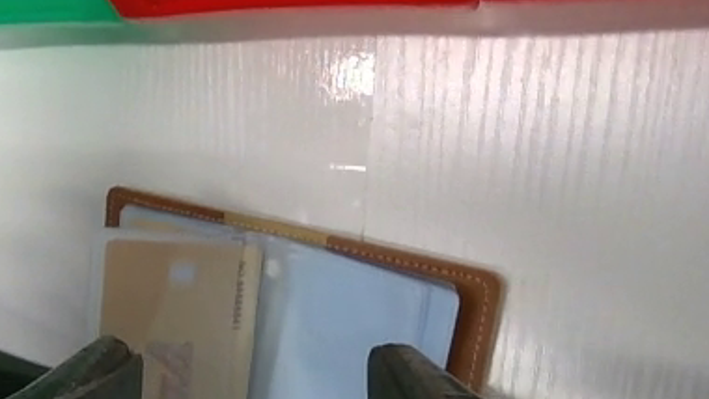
<question>If a vertical line swept across the image from left to right, which would it hit last: the wallet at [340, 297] or the gold credit card at [180, 297]?</question>
<answer>the wallet</answer>
<question>Which direction, left or right, is a sideways-moving arm going if it passes over the gold credit card at [180, 297] before the wallet?</question>
<answer>right</answer>
